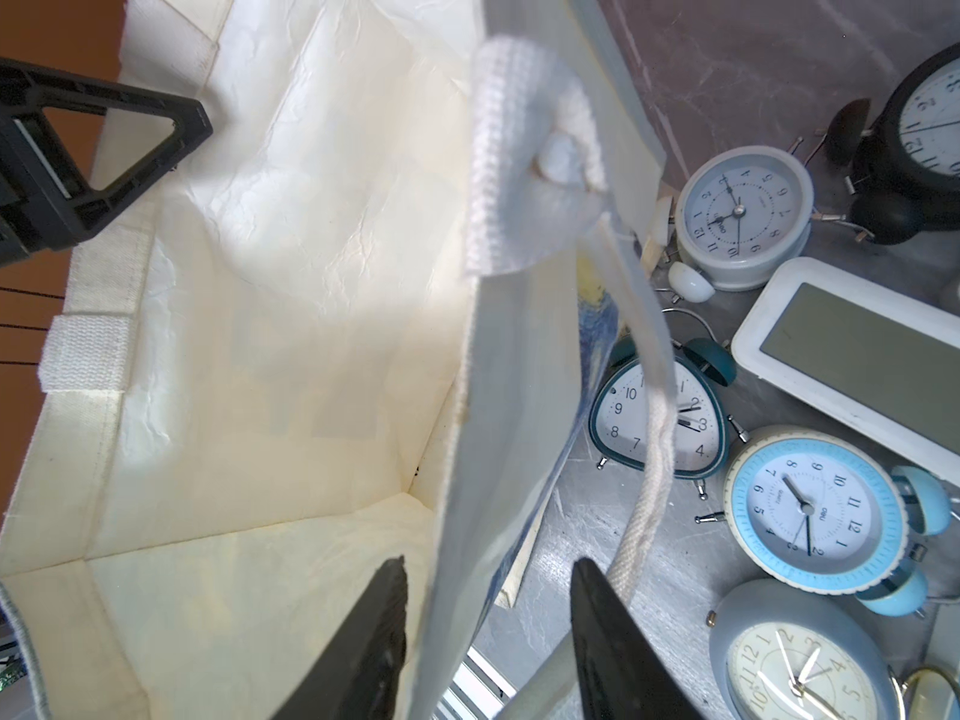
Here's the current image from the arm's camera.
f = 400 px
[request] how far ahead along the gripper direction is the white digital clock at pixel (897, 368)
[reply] It's 132 mm.
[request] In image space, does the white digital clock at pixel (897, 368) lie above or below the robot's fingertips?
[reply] The white digital clock at pixel (897, 368) appears above the robot's fingertips in the frame.
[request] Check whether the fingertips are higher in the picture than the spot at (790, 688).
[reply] Yes.
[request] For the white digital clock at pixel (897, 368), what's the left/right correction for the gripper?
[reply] Best guess: 221 mm right.
